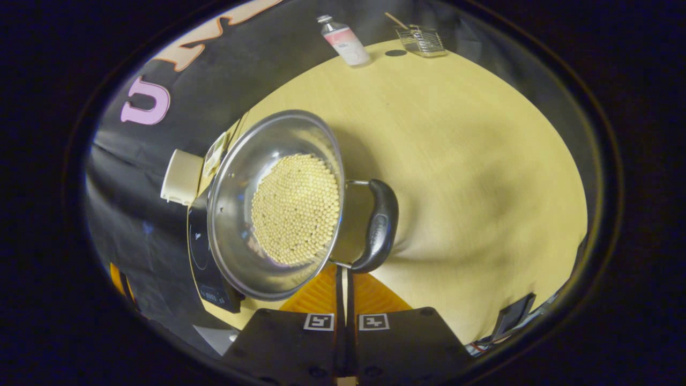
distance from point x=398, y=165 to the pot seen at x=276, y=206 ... 18.6 cm.
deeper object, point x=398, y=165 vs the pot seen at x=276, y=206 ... The pot seen at x=276, y=206.
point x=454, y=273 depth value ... 13.0 cm.
